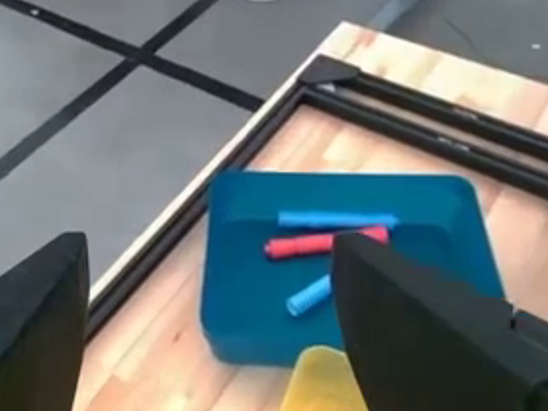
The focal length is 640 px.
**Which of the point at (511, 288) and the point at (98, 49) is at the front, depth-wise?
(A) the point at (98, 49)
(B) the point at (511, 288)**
(B)

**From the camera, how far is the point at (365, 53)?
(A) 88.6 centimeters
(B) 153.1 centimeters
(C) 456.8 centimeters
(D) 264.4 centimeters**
(A)

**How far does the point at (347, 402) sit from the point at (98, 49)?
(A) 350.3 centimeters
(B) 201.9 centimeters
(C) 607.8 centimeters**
(B)

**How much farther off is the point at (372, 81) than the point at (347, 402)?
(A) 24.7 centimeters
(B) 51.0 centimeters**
(A)

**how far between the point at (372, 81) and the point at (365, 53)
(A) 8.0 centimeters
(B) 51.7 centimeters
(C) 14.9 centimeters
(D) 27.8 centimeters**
(A)

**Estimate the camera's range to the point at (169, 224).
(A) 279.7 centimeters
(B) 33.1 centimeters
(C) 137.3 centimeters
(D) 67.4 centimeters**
(D)

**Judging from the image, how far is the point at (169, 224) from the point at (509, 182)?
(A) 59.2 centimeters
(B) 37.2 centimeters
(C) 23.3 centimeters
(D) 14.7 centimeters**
(B)

